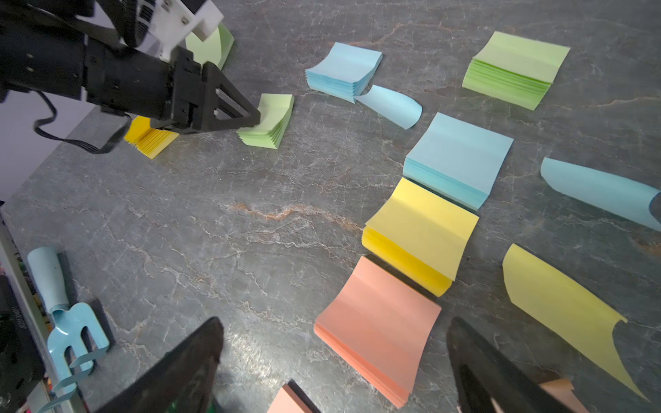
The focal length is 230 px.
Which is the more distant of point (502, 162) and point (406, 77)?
point (406, 77)
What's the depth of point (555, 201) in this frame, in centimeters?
~20.6 cm
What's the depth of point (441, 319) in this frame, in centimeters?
~19.5 cm
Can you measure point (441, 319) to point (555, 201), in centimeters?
~14.2 cm
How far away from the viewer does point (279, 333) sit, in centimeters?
~22.2 cm
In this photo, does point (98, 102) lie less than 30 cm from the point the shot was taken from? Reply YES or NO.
YES
